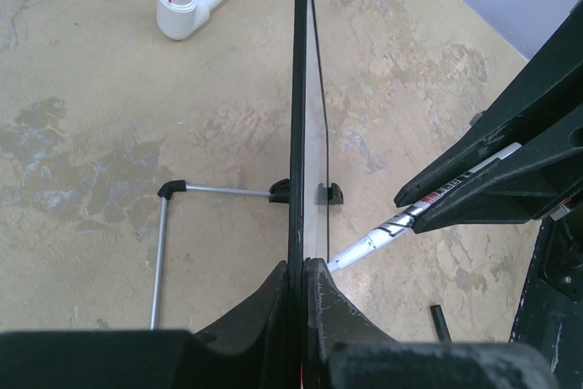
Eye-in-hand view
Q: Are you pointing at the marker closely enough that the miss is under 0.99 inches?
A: Nope.
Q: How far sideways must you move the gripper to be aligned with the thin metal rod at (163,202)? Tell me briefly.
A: 5.1 inches left, roughly.
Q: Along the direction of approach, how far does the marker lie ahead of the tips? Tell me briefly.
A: 1.1 inches forward.
